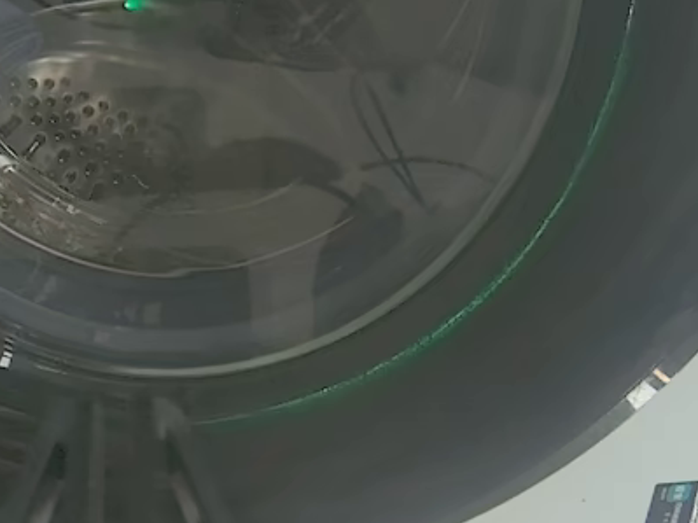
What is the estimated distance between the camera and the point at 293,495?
38.4 centimetres

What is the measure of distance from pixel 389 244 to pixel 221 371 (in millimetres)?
95

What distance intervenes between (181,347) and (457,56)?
0.564 feet

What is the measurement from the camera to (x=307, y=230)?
39.7 cm

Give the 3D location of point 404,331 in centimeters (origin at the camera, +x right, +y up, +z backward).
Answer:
(2.2, -3.0, -37.9)

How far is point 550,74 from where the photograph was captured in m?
0.359

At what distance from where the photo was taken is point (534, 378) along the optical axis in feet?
1.233

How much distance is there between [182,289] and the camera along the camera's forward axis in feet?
1.310

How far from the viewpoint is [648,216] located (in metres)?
0.362

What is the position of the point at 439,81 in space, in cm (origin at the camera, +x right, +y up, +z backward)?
(3.5, 7.3, -37.4)

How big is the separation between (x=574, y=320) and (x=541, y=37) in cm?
11.2

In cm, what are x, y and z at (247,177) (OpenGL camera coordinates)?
(-4.6, 3.8, -39.2)

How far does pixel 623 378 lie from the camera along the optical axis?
0.374 meters

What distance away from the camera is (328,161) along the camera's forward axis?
0.390 metres

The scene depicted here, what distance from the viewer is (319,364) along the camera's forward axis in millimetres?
398
